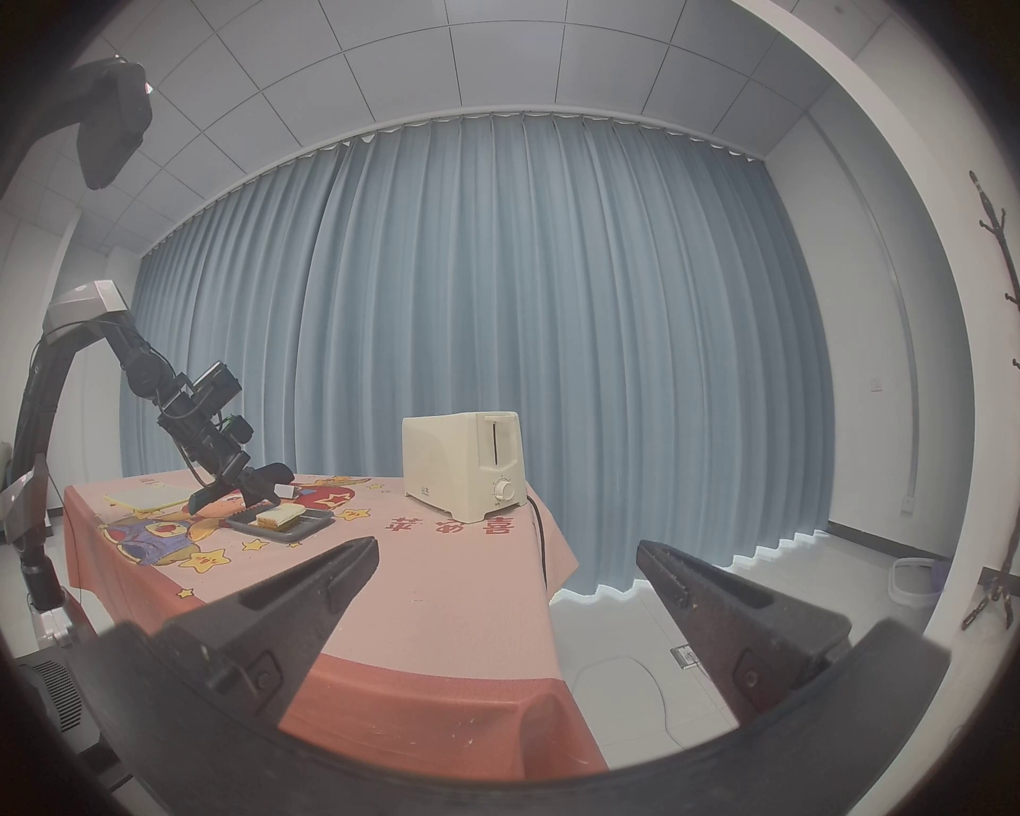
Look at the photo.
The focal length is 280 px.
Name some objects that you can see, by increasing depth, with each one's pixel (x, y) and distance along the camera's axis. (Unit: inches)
- bread slice: [282, 517]; 12.4 in
- gray tray: [312, 521]; 13.5 in
- white toaster: [468, 467]; 15.3 in
- blue curtain: [642, 298]; 47.9 in

